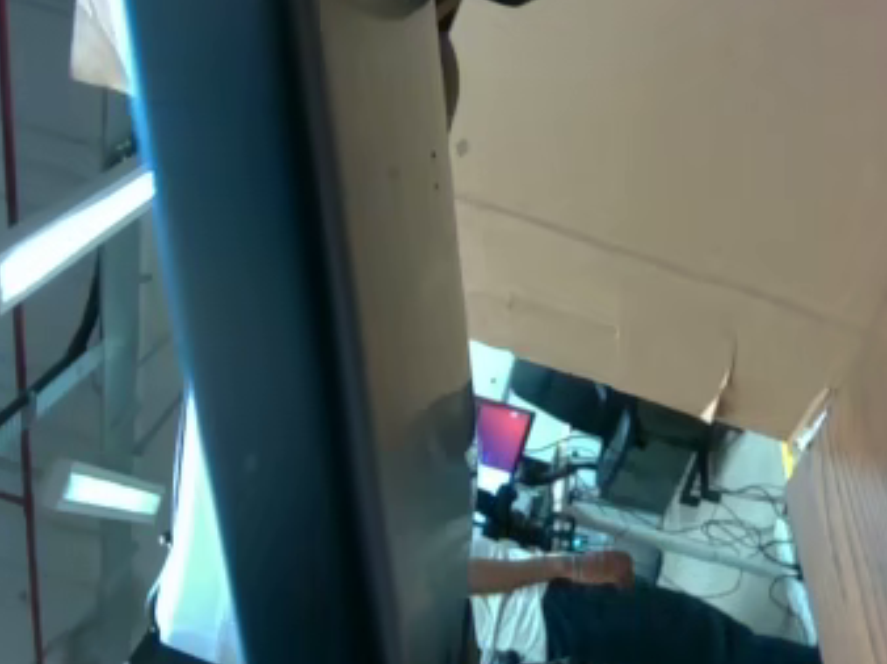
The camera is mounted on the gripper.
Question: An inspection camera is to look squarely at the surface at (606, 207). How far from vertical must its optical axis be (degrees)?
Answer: 88°.

